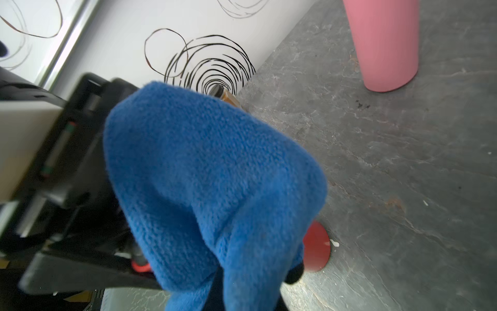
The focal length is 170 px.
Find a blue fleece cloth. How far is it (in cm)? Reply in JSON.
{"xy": [220, 188], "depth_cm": 6.2}
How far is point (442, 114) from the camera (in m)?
0.211
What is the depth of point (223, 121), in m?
0.062
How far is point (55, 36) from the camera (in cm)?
41.5
